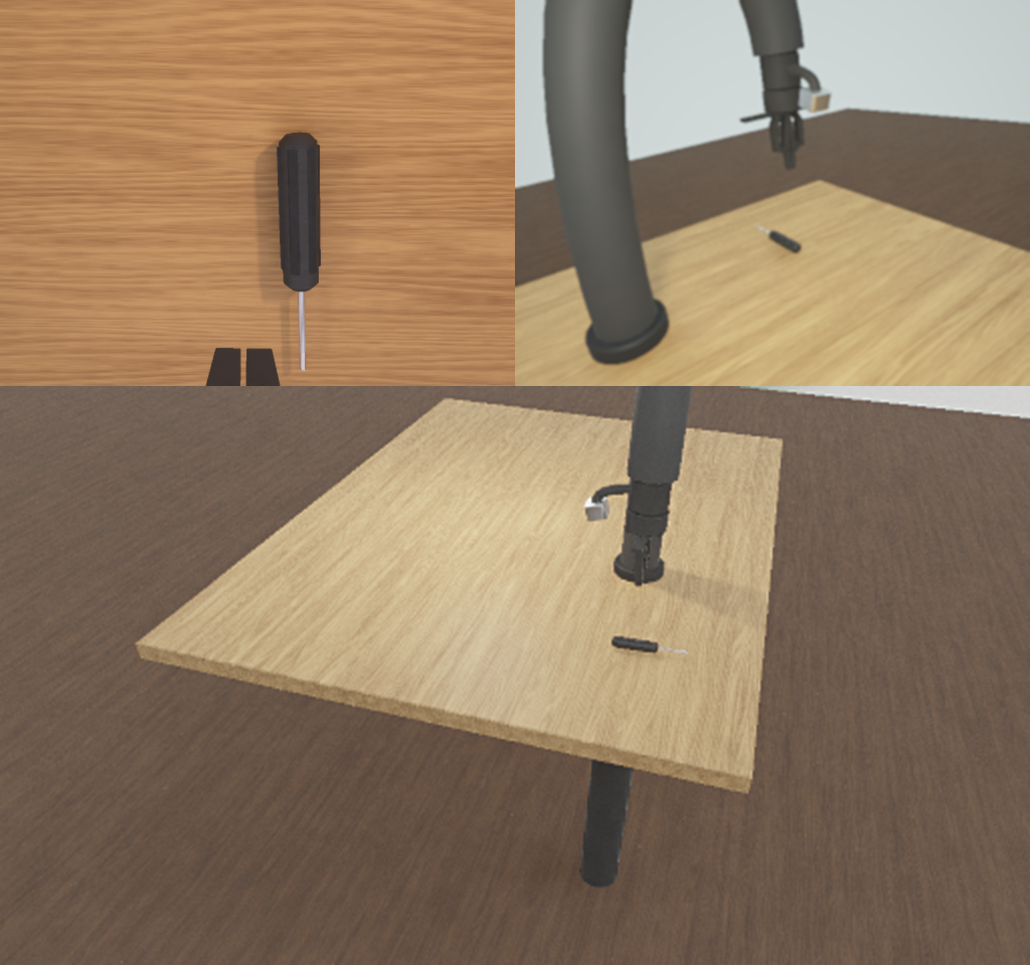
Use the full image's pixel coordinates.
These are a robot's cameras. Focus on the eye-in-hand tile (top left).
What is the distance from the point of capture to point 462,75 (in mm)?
208

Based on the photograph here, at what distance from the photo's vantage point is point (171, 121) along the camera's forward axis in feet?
0.698

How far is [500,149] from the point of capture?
21.8 centimetres

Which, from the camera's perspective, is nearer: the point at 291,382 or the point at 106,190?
the point at 106,190

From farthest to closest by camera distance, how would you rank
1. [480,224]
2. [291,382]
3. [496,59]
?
[291,382] → [480,224] → [496,59]

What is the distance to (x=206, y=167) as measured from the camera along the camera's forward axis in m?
0.219

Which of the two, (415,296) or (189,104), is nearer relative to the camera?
(189,104)

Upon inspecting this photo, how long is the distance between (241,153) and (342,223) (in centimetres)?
5.6

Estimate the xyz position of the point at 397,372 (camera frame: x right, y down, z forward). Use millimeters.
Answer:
(71, 91, 250)

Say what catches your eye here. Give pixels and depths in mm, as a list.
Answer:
- screwdriver (299, 219): 208 mm

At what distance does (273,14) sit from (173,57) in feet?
0.148

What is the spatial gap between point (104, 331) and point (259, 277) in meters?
0.081

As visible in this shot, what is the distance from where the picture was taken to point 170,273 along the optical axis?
0.233m

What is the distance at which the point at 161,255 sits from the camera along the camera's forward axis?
23.0 cm

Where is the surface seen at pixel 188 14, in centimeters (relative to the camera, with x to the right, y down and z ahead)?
(-2.8, -7.3, 20.1)

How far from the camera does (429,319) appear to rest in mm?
241

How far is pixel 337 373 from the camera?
249mm

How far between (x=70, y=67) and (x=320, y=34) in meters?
0.105
